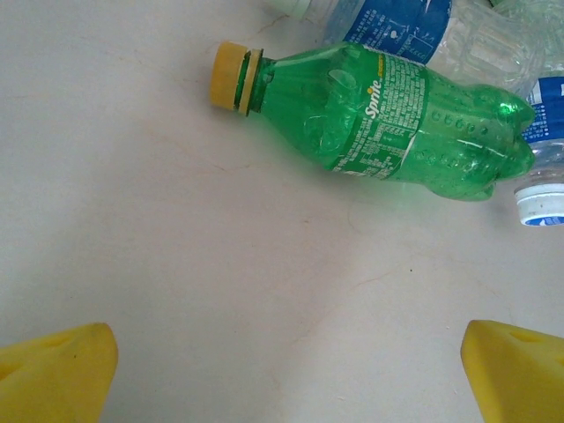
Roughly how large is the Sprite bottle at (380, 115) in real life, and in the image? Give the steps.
Real span: about 15.5 cm
Opposite edges: (212, 75), (531, 151)
Span in pixels = sqrt((531 - 212)^2 + (151 - 75)^2) = 328 px
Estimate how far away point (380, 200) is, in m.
0.208
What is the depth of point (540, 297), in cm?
25.2
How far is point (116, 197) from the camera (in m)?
0.148
